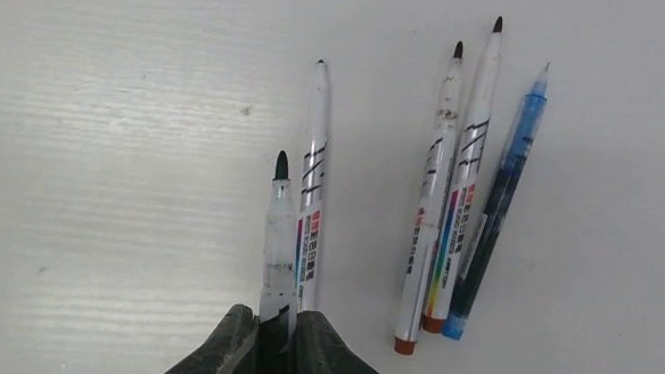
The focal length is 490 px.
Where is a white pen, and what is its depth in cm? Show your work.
Location: (444, 127)
Opposite edges: (402, 354), (462, 45)
Span in the image = sqrt((462 - 402)**2 + (354 - 45)**2) = 315 px
Physical span ~ 13.6 cm
Depth = focal length * physical span / span in the image = 490 * 13.6 / 315 = 21.2 cm
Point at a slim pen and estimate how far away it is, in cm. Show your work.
Location: (535, 99)
Opposite edges: (448, 335), (548, 66)
Span in the image = sqrt((548 - 448)**2 + (335 - 66)**2) = 287 px
Physical span ~ 12.3 cm
Depth = focal length * physical span / span in the image = 490 * 12.3 / 287 = 21.0 cm
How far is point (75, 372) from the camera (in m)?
0.233
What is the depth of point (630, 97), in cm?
21.0
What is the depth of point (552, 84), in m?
0.208
